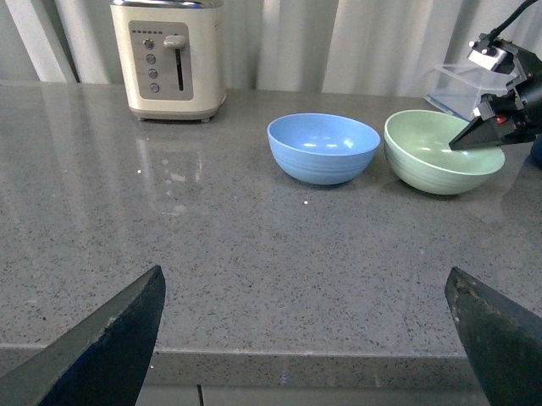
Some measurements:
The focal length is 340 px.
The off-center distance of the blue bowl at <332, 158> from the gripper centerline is 5.6 cm to the right.
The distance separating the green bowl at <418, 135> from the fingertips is 43.6 cm.
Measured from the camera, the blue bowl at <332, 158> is 35.5 cm away.
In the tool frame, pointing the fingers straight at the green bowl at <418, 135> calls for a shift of 19.8 cm to the right and 7.8 cm down.
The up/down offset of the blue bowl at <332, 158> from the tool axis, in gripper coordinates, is 6.3 cm down.
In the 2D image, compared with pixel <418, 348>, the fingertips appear higher.
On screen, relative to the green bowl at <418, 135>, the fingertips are lower.
